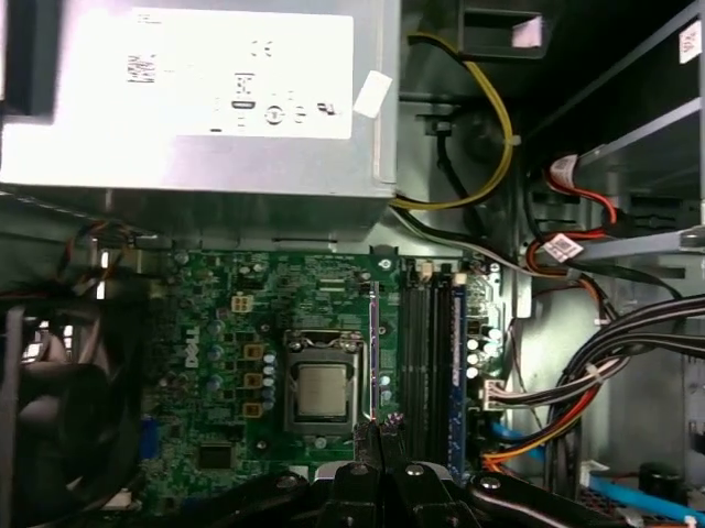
Check which of pixel (x=301, y=266) and pixel (x=513, y=142) is farther from the camera. pixel (x=301, y=266)
Point to the CPU socket. (x=325, y=387)
Does the photo show a silver power supply? Return a boolean. true
Now find how far pixel (x=545, y=145) is from the black fan seen at (x=44, y=408). 11.4 inches
Does this frame include the green board? Return a boolean. true
